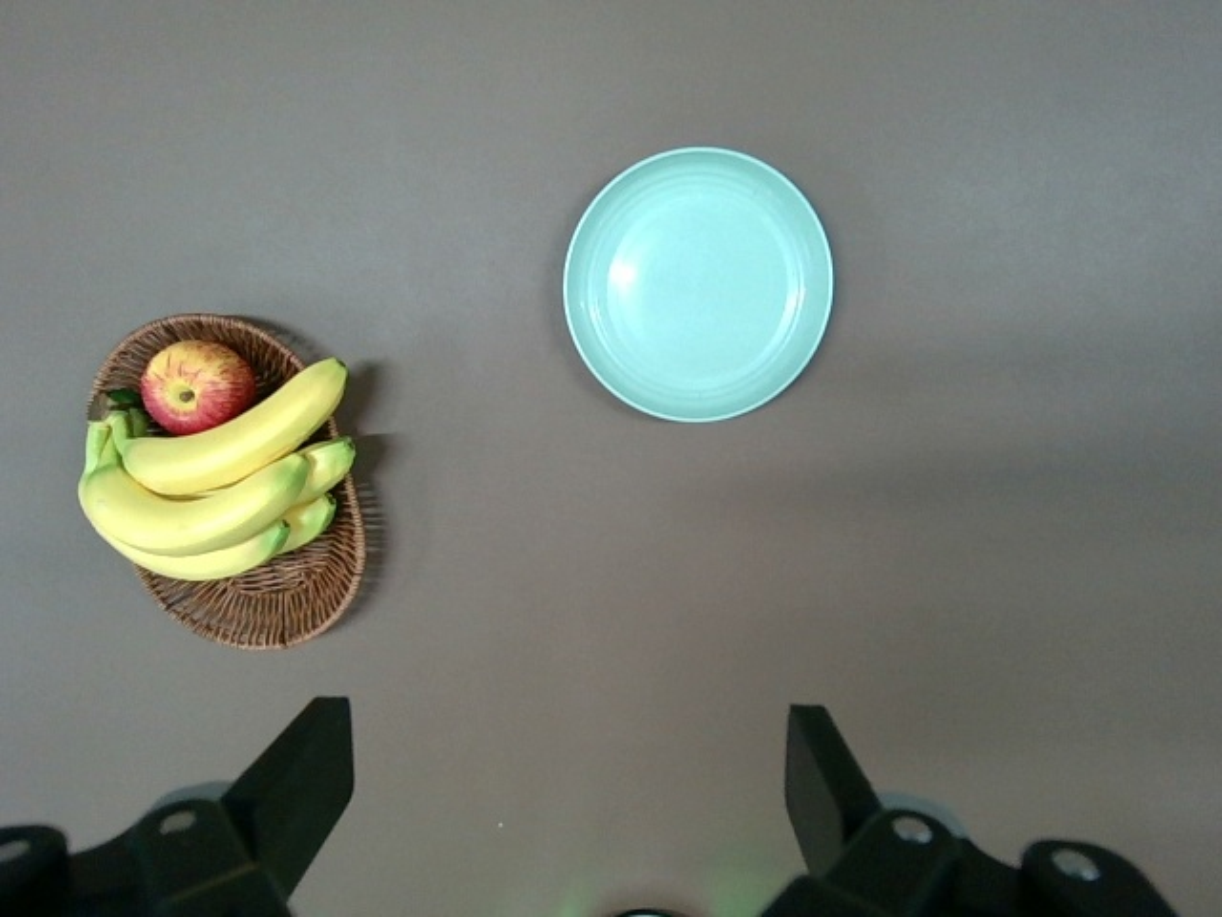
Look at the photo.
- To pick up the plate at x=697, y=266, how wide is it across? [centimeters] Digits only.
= 19.8
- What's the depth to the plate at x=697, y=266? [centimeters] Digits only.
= 56.2
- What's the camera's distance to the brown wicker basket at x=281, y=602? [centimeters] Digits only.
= 63.4
